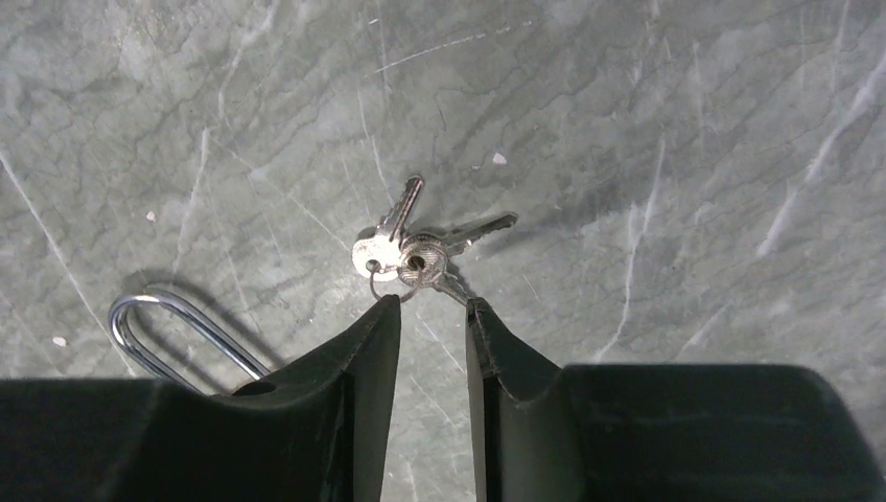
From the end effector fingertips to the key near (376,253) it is 3.5 cm.
